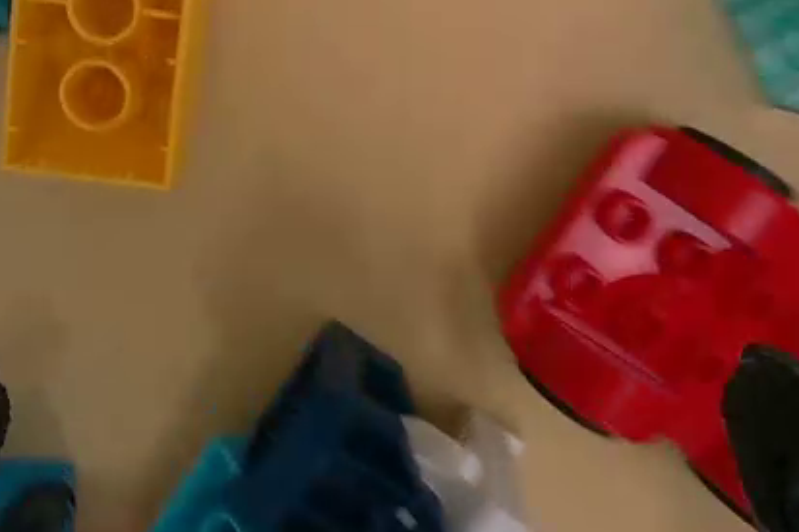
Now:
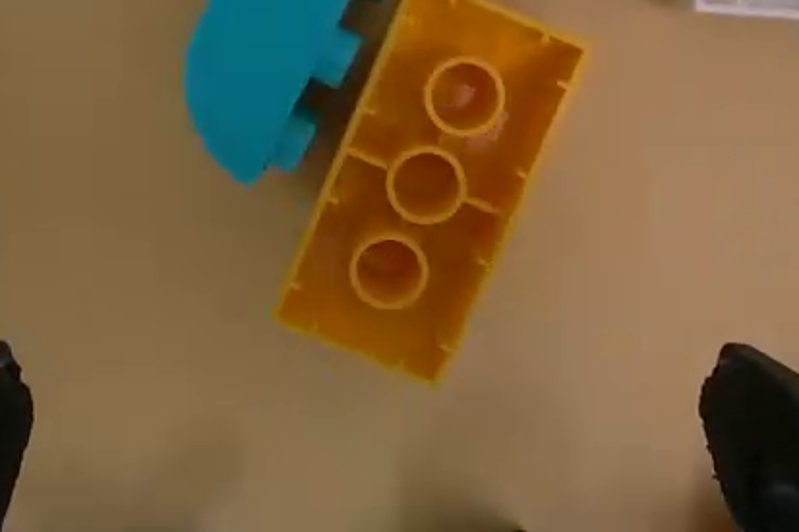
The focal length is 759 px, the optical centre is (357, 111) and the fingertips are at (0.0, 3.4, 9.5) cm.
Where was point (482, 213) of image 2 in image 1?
[161, 19]
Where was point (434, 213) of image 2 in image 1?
[119, 31]
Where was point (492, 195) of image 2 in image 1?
[166, 0]
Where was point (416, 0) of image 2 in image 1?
out of view
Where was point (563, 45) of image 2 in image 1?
out of view
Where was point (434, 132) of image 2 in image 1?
out of view
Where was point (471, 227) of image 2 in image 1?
[157, 34]
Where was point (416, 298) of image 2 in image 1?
[127, 112]
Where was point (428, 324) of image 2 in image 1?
[145, 132]
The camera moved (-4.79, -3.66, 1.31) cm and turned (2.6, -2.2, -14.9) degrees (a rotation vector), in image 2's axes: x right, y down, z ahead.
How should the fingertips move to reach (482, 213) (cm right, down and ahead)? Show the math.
Same point in image 1: (161, 19)
Lens distortion: small
Without the rotation = (161, 19) rotated by (-2.6, 2.2, 14.9) degrees = (218, 11)
Parallax in x = 218 - 482 = -264 px
Pixels from centre = 218 - 357 = -139 px
Depth = (focal length · move right - pixels from centre · move ahead) / parallax = (759 · (-4.79) - (-139) · 1.31) / (-264) = (-3635.61 - (-182.09)) / (-264) = -3453.52 / (-264) = 13.1 cm
Right of the camera = (x - centre x) · depth / focal length = (482 - 357) · 13.1 / 759 = 2.2 cm
Down from the camera = (y - centre y) · depth / focal length = (213 - 111) · 13.1 / 759 = 1.8 cm
Offset = (right, down, depth) - fingertips = (2.2, 1.8, 13.1) - (0.0, 3.4, 9.5) = (2.2, -1.6, 3.6) cm
Between the fingers? no
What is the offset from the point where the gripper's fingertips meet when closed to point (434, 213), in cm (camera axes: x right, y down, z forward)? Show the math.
Same point in image 1: (119, 31)
Lens distortion: small
Without the rotation = (119, 31) rotated by (-2.6, 2.2, 14.9) degrees = (175, 12)
Parallax in x = 175 - 434 = -259 px
Pixels from centre = 175 - 357 = -182 px
Depth = (focal length · move right - pixels from centre · move ahead) / parallax = (759 · (-4.79) - (-182) · 1.31) / (-259) = (-3635.61 - (-238.42)) / (-259) = -3397.19 / (-259) = 13.1 cm
Right of the camera = (x - centre x) · depth / focal length = (434 - 357) · 13.1 / 759 = 1.3 cm
Down from the camera = (y - centre y) · depth / focal length = (213 - 111) · 13.1 / 759 = 1.8 cm
Offset = (right, down, depth) - fingertips = (1.3, 1.8, 13.1) - (0.0, 3.4, 9.5) = (1.3, -1.6, 3.6) cm
Between the fingers? no
